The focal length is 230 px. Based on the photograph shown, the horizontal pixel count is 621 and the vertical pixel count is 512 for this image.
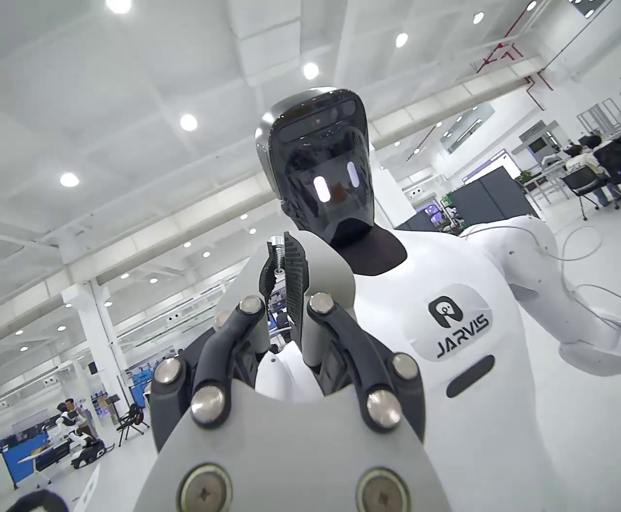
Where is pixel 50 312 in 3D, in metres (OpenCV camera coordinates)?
(-5.984, 1.606, 5.333)

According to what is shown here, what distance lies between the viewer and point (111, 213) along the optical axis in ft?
14.974

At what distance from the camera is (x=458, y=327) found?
0.780 ft

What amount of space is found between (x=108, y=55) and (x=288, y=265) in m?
3.980

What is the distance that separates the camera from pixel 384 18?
140.77 inches

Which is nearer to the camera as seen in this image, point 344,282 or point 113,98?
point 344,282

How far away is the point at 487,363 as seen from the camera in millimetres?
241

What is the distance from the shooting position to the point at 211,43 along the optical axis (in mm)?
2970

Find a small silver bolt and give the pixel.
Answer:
[276,241]

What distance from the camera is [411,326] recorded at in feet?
0.813

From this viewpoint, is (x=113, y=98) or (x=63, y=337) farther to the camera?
(x=63, y=337)

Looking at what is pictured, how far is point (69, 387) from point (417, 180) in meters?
11.175

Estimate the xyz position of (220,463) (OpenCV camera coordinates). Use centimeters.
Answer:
(-1.7, 4.6, 4.7)

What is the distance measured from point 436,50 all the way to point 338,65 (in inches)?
99.42

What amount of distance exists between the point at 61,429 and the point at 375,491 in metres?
7.469

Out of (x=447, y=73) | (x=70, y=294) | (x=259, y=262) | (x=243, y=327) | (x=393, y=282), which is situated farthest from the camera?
(x=447, y=73)

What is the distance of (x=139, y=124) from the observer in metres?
3.444

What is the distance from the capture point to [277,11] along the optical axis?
2956mm
